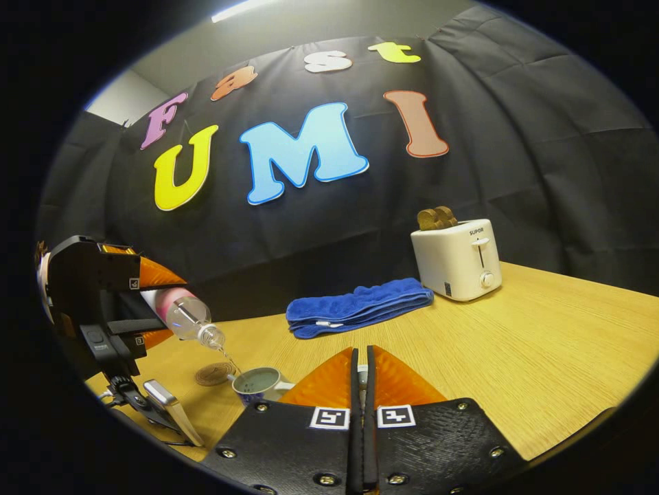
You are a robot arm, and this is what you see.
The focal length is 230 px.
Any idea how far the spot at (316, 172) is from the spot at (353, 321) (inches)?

18.8 inches

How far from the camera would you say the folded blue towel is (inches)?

17.2 inches

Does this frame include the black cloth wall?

yes

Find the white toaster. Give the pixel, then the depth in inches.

(457, 260), 13.9 inches

